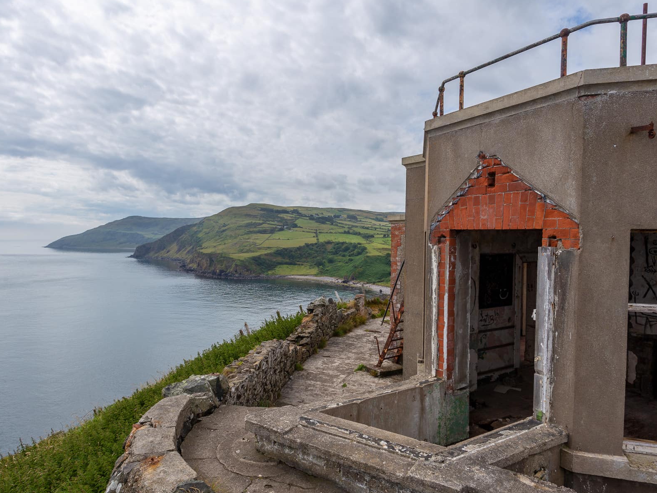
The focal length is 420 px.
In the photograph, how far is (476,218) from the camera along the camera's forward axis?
183 inches

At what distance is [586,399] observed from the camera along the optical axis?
3.66 meters

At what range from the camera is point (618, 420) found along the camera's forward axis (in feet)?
11.9

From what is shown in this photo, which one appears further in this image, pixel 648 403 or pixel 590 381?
pixel 648 403

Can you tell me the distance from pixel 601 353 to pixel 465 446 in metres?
1.46

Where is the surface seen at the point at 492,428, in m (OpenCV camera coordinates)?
(2.23, 2.48, 5.62)

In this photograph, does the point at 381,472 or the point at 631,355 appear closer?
the point at 381,472

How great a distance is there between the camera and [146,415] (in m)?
4.18

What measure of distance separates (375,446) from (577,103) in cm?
334

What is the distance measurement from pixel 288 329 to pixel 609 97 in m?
9.25

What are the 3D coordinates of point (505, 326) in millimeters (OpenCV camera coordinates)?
(3204, 1451, 7533)

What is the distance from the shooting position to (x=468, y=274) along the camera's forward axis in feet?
17.5

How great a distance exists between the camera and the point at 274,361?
8.17m

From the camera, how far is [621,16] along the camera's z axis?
363cm

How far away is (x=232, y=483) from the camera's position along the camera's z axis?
330 centimetres

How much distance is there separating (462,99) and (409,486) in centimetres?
429

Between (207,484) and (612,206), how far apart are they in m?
3.92

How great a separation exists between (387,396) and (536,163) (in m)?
2.85

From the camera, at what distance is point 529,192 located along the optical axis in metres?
4.06

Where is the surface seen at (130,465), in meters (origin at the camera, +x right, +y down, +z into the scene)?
(-1.60, 1.77, 3.32)

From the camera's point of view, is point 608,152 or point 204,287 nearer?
point 608,152

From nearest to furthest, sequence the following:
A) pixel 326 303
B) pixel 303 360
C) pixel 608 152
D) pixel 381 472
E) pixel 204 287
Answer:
1. pixel 381 472
2. pixel 608 152
3. pixel 303 360
4. pixel 326 303
5. pixel 204 287

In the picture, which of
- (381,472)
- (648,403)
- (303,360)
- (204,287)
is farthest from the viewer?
(204,287)
